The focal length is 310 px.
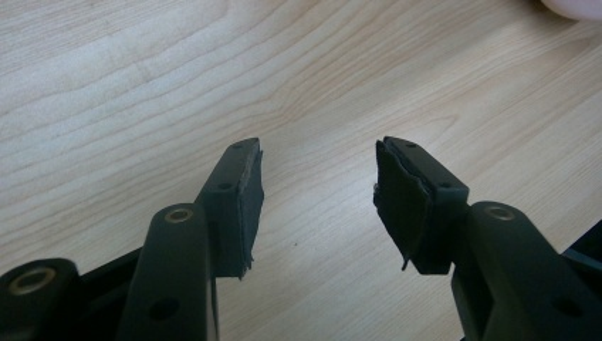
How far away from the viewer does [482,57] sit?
0.217 metres

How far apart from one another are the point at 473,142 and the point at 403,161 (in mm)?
144

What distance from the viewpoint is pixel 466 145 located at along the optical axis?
20.9 cm

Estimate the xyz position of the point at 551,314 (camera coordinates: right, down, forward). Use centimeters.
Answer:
(4.0, 2.3, 4.9)

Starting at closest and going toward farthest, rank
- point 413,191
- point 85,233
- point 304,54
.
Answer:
1. point 413,191
2. point 85,233
3. point 304,54

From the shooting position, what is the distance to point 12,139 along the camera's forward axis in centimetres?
15.0

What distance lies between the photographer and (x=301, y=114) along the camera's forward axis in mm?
184

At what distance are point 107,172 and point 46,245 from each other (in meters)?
0.044

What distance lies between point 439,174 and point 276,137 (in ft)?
0.361

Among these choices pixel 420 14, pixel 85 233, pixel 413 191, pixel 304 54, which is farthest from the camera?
pixel 420 14

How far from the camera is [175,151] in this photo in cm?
16.6

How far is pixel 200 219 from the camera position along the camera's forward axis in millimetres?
75

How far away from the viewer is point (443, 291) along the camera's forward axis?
7.78 inches

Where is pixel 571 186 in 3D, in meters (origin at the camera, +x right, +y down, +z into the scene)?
(0.202, 0.012, 0.228)

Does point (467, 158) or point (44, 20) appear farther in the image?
point (467, 158)

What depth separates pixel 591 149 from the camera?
235 millimetres

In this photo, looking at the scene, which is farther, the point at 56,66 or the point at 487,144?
the point at 487,144

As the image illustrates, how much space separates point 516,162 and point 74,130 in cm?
27.6

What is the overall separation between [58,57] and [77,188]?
68 millimetres

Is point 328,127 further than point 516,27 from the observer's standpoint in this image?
No

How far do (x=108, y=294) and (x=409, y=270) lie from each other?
6.73 inches

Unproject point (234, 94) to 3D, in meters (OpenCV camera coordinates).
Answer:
(-0.038, -0.043, 0.175)

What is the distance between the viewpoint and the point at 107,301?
0.213 feet
